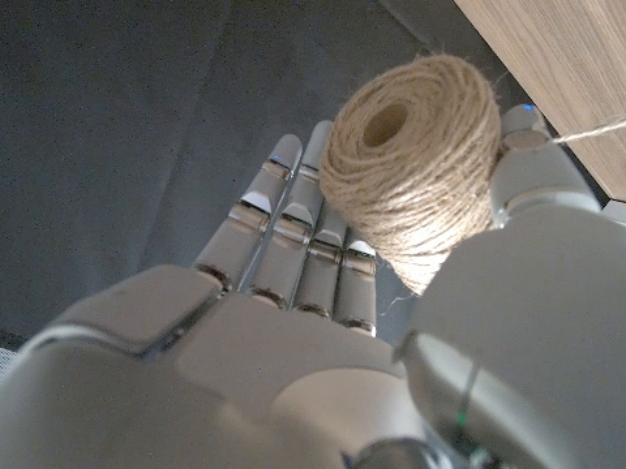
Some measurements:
Prompt: camera to the spot at pixel (386, 198) distance pls
Give it in cm. Tell me briefly.
Response: 9.6 cm.

Prompt: At which pixel can you see the spool, and how far away, in cm? (Use 'can't see it' if it's out of view.)
Response: (416, 162), 8.9 cm

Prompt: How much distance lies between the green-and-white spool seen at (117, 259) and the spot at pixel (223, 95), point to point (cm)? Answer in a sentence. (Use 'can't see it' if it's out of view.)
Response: can't see it

